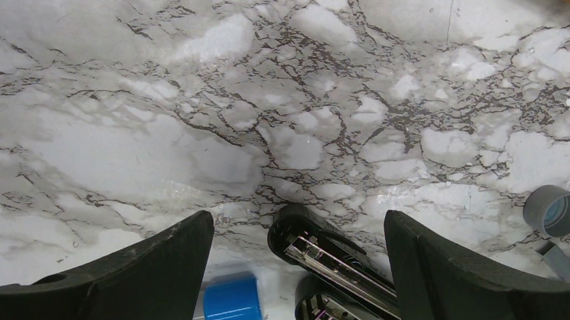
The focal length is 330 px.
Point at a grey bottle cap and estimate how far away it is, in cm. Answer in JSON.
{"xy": [555, 206], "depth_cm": 22.3}
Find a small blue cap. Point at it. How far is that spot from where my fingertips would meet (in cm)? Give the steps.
Where the fingertips would meet: pixel (299, 217), depth ≈ 14.9 cm
Small blue cap: pixel (231, 300), depth ≈ 18.7 cm
Forward = object depth − fingertip depth = 18.7 − 14.9 = 3.8 cm
Right of the fingertips ≈ -4.1 cm
Down from the fingertips ≈ 5.3 cm
Straight-line distance = √(forward² + right² + down²) = √(3.8² + (-4.1)² + 5.3²) = 7.7 cm
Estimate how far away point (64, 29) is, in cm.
15.3
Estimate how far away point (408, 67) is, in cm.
18.2
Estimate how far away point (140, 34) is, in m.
0.158
